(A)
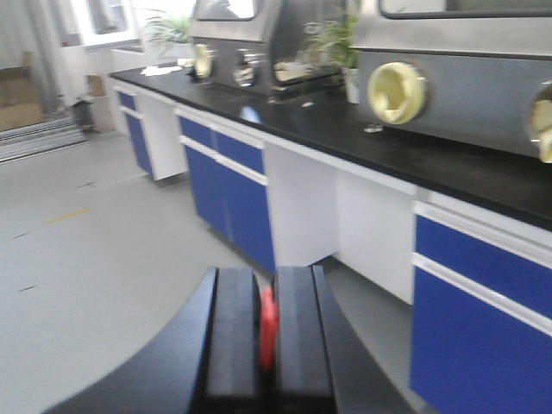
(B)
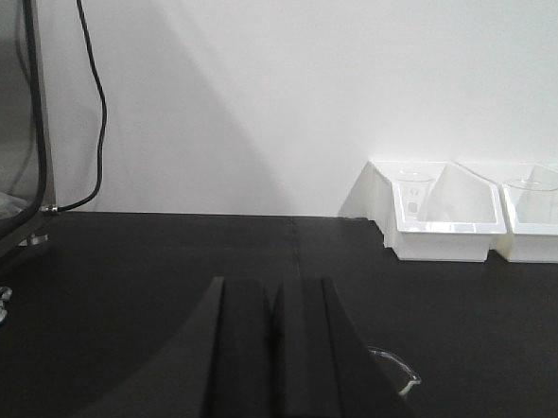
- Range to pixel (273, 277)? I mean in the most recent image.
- ~2.1 ft
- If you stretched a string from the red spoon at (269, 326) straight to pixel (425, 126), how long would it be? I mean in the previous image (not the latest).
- ~3.4 ft
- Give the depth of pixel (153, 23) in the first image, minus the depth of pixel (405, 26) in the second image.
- 6.7 ft
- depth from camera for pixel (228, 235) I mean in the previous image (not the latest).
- ~6.5 ft
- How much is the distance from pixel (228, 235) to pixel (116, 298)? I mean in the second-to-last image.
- ~1.8 ft
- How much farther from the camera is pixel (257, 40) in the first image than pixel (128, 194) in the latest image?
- 2.2 ft
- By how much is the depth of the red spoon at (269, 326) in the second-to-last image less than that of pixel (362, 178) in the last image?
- 2.6 ft
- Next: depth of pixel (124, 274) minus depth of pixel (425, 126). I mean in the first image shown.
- ~3.1 ft
